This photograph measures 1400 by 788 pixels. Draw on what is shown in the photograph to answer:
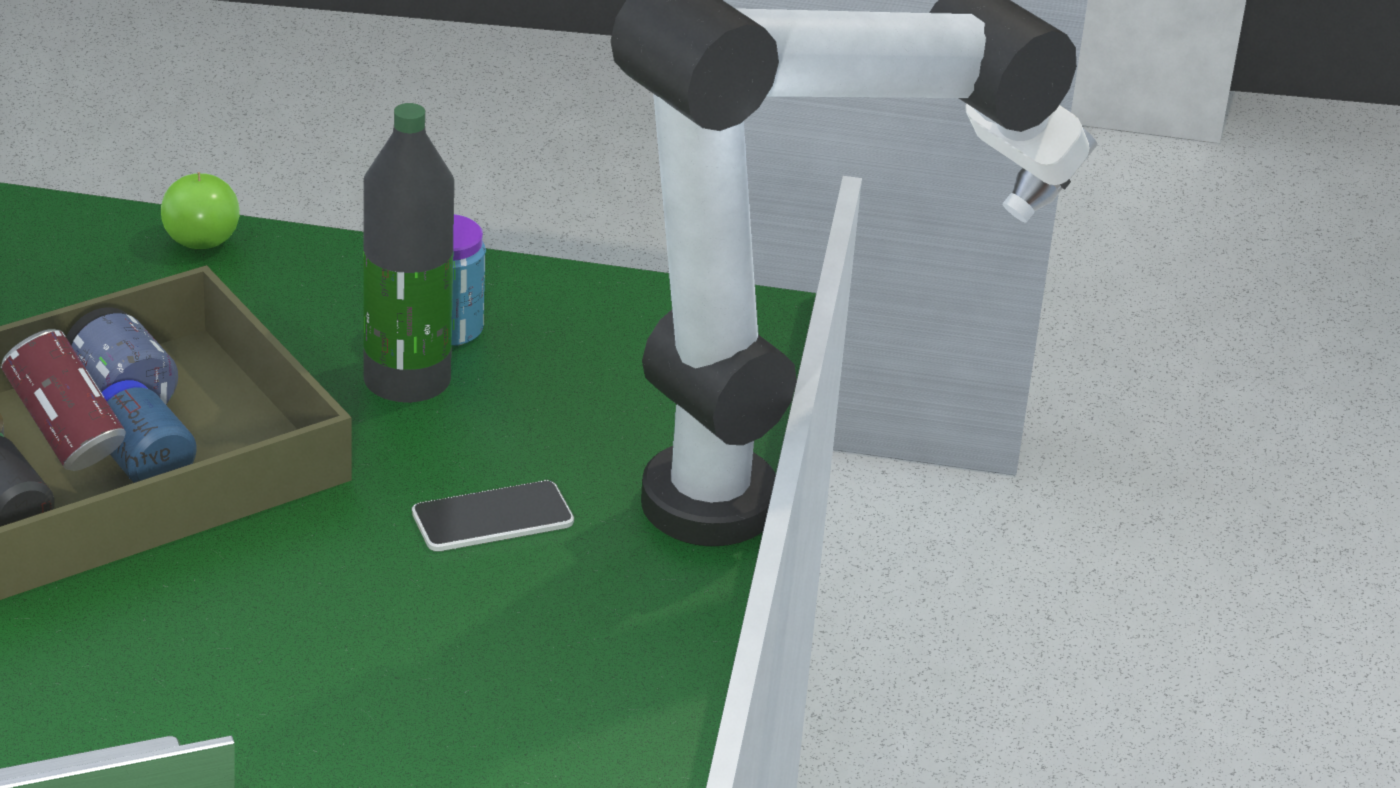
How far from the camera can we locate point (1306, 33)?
17.499 ft

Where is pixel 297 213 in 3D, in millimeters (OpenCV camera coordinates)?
(-630, -282, 4908)

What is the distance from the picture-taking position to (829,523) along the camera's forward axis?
434.6cm

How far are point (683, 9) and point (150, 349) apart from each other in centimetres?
70.1

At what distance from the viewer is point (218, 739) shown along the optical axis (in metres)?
2.425

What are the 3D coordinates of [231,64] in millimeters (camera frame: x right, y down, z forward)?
(-787, -554, 5271)

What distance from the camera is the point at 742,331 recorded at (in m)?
2.864

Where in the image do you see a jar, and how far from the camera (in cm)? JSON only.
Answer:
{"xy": [122, 352], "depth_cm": 302.9}

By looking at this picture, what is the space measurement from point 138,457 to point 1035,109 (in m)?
0.896

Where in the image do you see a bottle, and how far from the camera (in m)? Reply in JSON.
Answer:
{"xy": [408, 264], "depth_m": 3.040}

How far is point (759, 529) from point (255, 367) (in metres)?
0.542

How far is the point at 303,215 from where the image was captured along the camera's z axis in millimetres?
4904

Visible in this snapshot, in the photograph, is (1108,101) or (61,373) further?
(1108,101)

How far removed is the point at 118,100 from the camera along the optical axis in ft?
16.907

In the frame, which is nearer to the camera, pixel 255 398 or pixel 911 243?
pixel 255 398

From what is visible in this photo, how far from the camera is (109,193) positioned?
492.2cm

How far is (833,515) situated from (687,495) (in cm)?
139.8

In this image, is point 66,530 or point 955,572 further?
point 955,572

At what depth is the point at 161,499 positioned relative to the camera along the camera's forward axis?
9.507 ft
